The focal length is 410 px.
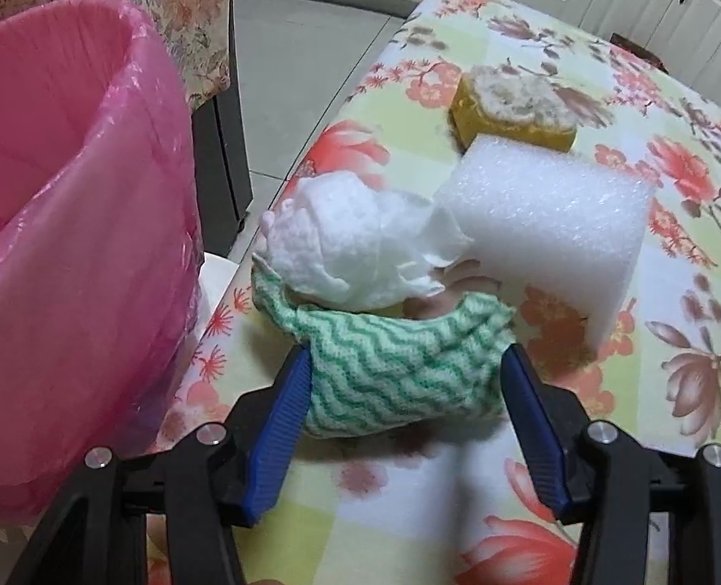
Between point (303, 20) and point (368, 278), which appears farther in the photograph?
point (303, 20)

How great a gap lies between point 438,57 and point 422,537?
0.284 m

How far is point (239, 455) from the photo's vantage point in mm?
79

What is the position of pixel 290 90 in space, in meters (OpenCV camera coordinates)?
(-0.228, -0.610, 1.131)

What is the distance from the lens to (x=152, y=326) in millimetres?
142

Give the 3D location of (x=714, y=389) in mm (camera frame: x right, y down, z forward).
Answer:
(184, 58, 152)

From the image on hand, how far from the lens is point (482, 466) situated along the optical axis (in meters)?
0.136

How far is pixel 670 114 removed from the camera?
274mm

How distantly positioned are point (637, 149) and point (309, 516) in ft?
0.995

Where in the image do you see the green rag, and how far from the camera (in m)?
(398, 374), 0.117 m

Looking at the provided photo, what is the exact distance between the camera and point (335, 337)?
0.402ft

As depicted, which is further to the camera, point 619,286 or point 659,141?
point 659,141

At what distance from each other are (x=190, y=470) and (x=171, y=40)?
18.05 inches

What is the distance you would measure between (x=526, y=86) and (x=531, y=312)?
5.22 inches

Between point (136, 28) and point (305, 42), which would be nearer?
point (136, 28)

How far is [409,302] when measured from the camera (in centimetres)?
16.0

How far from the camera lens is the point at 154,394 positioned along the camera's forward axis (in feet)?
0.526

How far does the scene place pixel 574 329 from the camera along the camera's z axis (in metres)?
0.163
